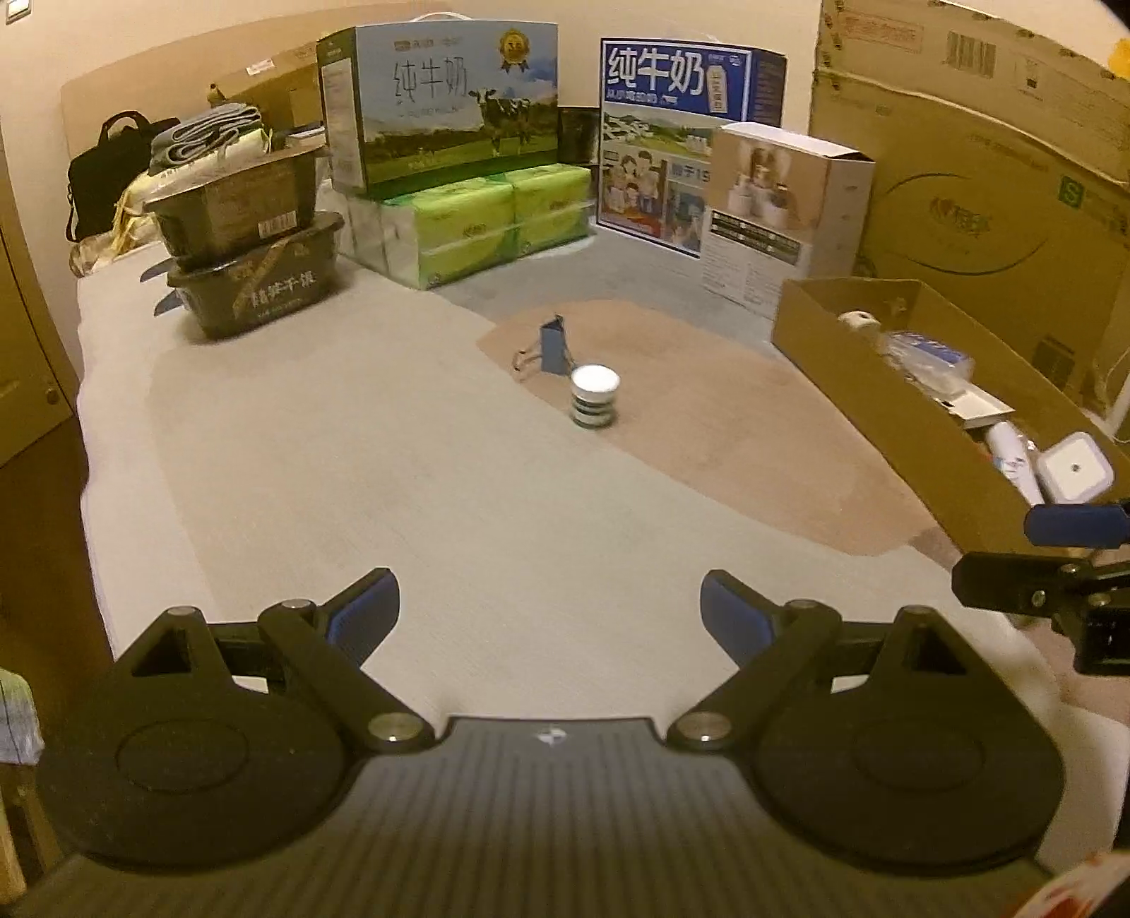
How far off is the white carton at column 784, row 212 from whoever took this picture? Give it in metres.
Approx. 0.422 m

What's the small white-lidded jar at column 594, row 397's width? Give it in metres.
Approx. 0.030 m

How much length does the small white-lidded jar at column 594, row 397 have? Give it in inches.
Approx. 1.7 in

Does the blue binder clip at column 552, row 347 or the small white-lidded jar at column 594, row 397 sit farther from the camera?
The blue binder clip

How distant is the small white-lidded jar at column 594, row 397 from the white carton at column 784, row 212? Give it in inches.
Approx. 11.0 in

